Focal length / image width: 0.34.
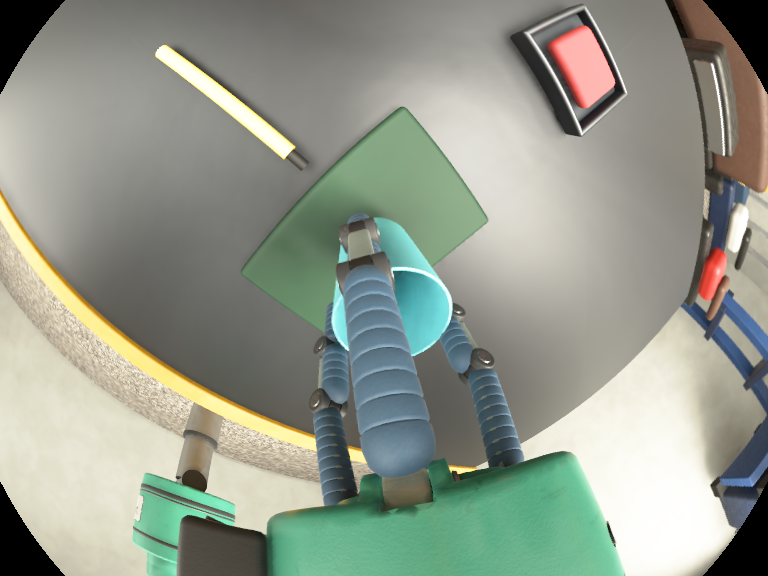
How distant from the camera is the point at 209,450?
64.8cm

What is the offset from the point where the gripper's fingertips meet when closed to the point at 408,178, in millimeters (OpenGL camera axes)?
(26, 91, -31)

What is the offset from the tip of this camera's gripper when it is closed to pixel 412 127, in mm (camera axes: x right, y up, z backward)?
(28, 128, -6)

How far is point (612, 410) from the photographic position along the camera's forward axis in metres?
2.325

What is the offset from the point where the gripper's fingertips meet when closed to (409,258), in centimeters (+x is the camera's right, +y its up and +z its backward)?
(1.8, 1.3, 4.4)

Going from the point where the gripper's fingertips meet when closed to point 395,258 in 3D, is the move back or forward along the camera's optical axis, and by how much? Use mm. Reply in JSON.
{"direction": "back", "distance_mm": 47}

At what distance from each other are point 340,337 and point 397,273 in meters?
0.093

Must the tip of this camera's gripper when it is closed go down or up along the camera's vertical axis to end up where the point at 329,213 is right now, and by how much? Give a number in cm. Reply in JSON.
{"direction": "up", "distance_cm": 6.2}

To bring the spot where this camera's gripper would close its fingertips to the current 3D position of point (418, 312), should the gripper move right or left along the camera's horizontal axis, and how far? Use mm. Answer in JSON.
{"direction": "right", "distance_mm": 29}

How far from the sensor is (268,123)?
17.0cm

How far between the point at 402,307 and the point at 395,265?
0.073m

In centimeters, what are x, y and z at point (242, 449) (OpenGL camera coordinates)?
(-165.7, -189.1, -230.5)

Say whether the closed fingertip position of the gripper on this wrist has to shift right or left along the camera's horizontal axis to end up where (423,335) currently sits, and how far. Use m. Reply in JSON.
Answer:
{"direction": "right", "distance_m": 0.030}

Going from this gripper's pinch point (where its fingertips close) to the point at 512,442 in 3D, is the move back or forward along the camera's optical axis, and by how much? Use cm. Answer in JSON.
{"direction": "back", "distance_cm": 9.1}

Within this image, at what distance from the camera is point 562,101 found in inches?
6.28

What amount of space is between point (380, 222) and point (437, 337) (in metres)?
0.091

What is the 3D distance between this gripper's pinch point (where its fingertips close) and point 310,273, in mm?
96

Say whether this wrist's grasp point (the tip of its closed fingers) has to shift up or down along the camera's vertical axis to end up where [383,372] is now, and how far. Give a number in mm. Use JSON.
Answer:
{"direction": "down", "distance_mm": 20}

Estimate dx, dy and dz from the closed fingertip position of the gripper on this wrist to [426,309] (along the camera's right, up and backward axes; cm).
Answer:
(3.3, -1.7, 0.6)

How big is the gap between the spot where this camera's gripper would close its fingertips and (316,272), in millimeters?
92
